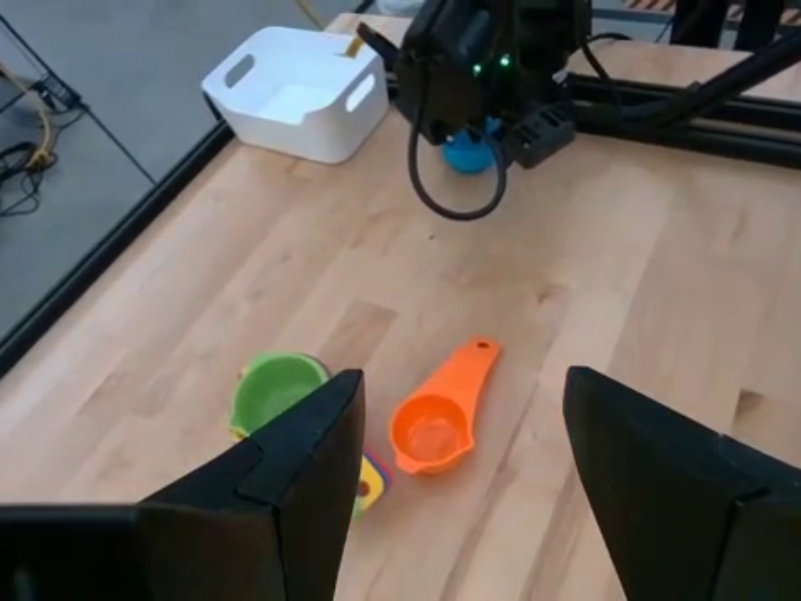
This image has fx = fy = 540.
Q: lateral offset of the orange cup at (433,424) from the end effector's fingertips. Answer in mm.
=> left by 1
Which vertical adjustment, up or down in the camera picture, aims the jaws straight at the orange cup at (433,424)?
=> down
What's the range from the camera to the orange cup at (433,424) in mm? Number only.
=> 424
